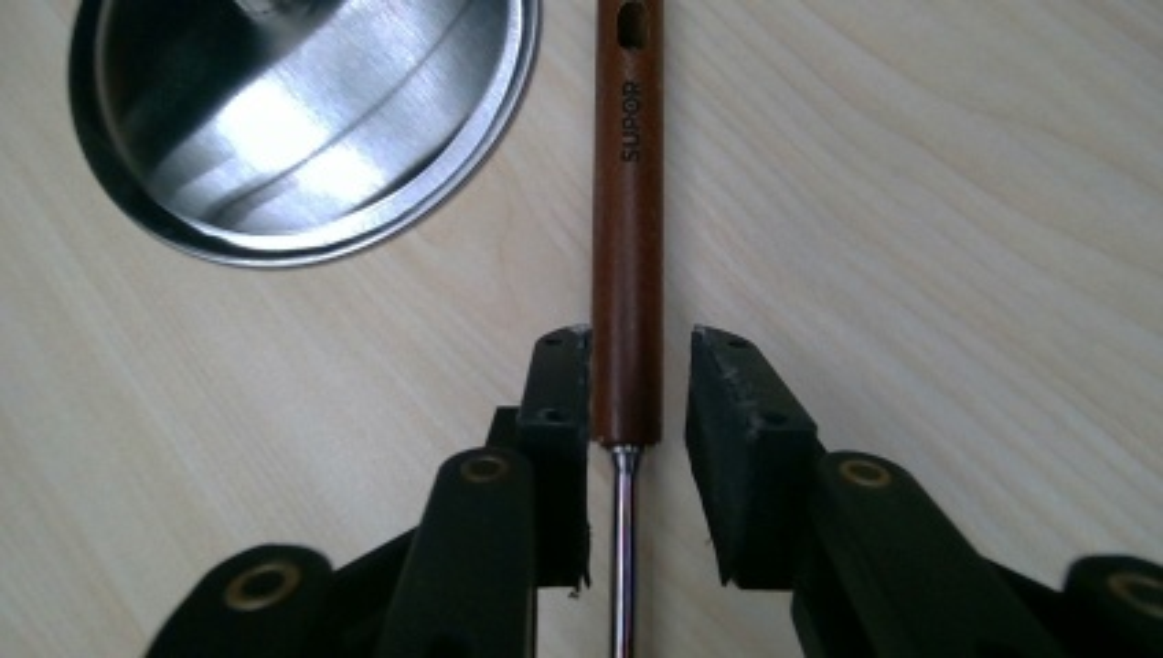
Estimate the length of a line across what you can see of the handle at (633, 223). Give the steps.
Actual span ≈ 1.6 cm
Edges: (593, 223), (662, 223)
Span in the image = 662 − 593 = 69 px
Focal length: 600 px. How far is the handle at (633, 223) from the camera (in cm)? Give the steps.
Distance = focal length × actual span / span in the image = 600 × 1.6 / 69 = 13.9 cm
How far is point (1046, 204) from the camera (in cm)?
15.0
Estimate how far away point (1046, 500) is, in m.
0.139
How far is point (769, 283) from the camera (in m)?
0.154
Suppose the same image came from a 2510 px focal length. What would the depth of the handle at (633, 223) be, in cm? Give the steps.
Distance = focal length × actual span / span in the image = 2510 × 1.6 / 69 = 58.2 cm
